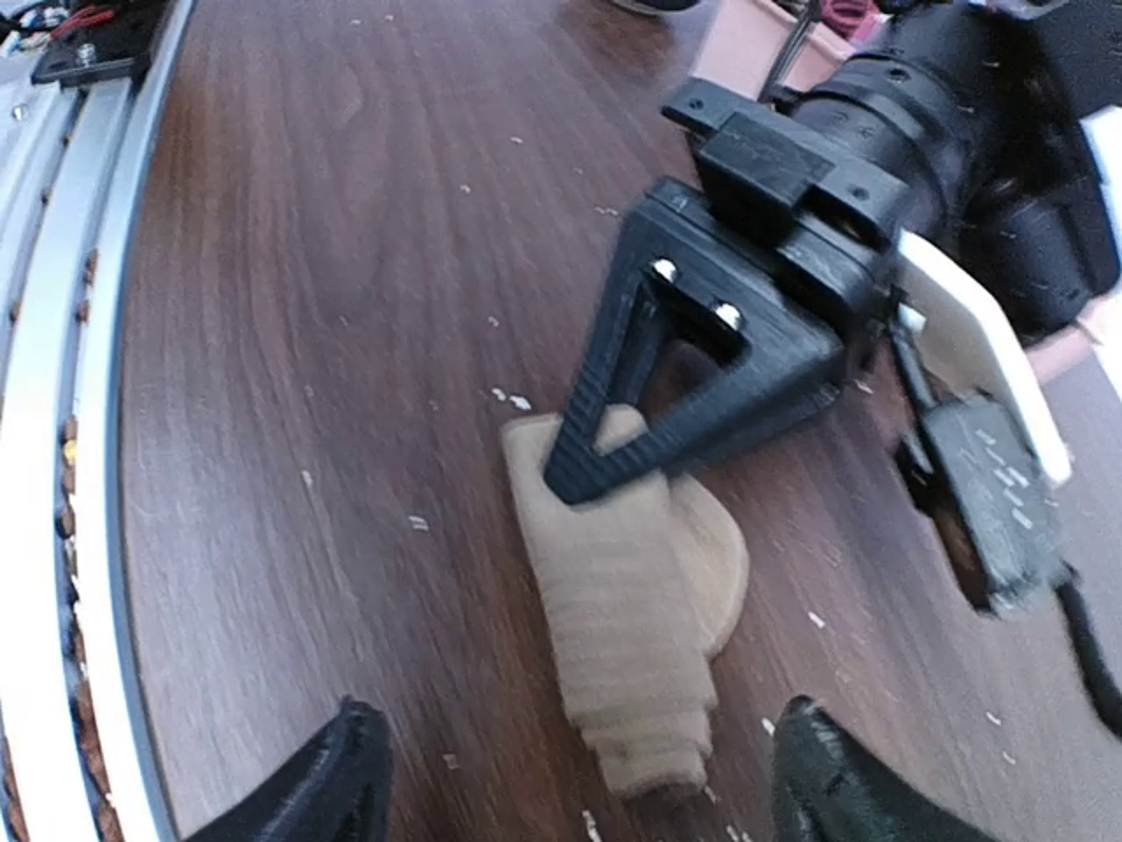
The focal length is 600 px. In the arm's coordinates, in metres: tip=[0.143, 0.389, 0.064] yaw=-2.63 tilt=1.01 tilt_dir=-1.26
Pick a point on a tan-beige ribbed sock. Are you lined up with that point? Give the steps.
Tan-beige ribbed sock: pixel (640, 570)
Going straight down, the gripper lands at: (514, 741)
Gap right in the picture: about 0.023 m
Gap up in the picture: about 0.040 m
Picture right, in the arm's axes = (cos(yaw), sin(yaw)) = (cos(-2.63), sin(-2.63)) = (-0.872, -0.490)
Picture up, in the arm's axes = (-sin(yaw), cos(yaw)) = (0.490, -0.872)
Move = gap right * picture right + gap up * picture up = 0.023 * (-0.872, -0.490) + 0.040 * (0.490, -0.872) = (0.000, -0.046) m
New position = tip + move = (0.143, 0.389) + (0.000, -0.046) = (0.143, 0.343) m
Length of the move = sqrt(0.000^2 + (-0.046)^2) = 0.046 m
Lined up (within 0.02 m)? 0.046 >= 0.02, so no
